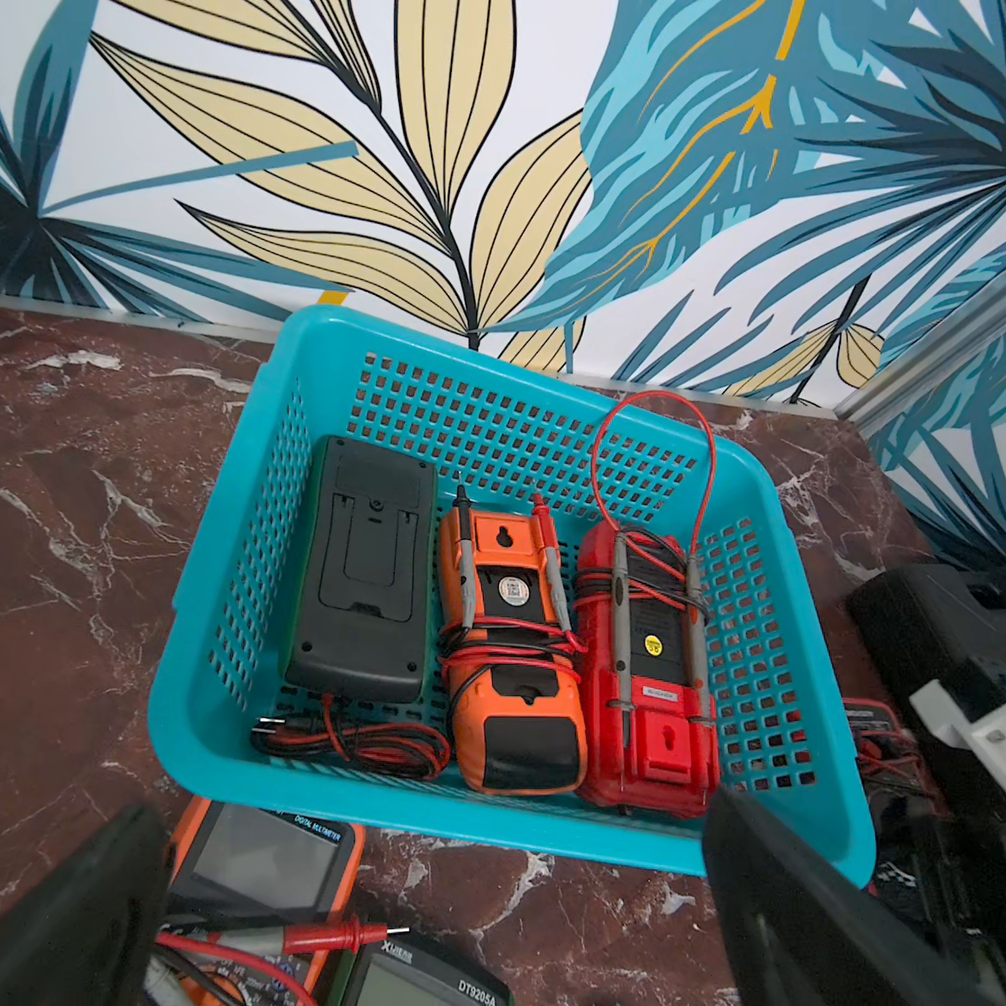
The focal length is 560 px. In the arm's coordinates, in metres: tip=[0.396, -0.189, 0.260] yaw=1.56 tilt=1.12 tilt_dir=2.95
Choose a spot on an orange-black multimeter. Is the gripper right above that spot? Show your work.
Orange-black multimeter: at (263, 868)
Spot straight below the gripper: (277, 888)
Error right in the image ~ -0.008 m
Error up in the image ~ 0.007 m
Image right, in the arm's axes = (cos(yaw), sin(yaw)) = (cos(1.56), sin(1.56)) = (0.011, 1.000)
Image up, in the arm's axes = (-sin(yaw), cos(yaw)) = (-1.000, 0.011)
Move = error right * image right + error up * image up = -0.008 * (0.011, 1.000) + 0.007 * (-1.000, 0.011) = (-0.007, -0.008) m
Target = tip + move = (0.396, -0.189) + (-0.007, -0.008) = (0.389, -0.197) m
Length of the move = sqrt((-0.007)**2 + (-0.008)**2) = 0.011 m
Lined up (within 0.02 m)? 0.011 < 0.02, so yes
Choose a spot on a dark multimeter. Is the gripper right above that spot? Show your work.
Dark multimeter: at (402, 972)
Spot straight below the gripper: (277, 888)
Error right in the image ~ 0.063 m
Error up in the image ~ -0.029 m
Image right, in the arm's axes = (cos(yaw), sin(yaw)) = (cos(1.56), sin(1.56)) = (0.011, 1.000)
Image up, in the arm's axes = (-sin(yaw), cos(yaw)) = (-1.000, 0.011)
Move = error right * image right + error up * image up = 0.063 * (0.011, 1.000) + (-0.029) * (-1.000, 0.011) = (0.030, 0.063) m
Target = tip + move = (0.396, -0.189) + (0.030, 0.063) = (0.426, -0.126) m
Length of the move = sqrt(0.030**2 + 0.063**2) = 0.070 m
Lined up (within 0.02 m)? 0.070 >= 0.02, so no
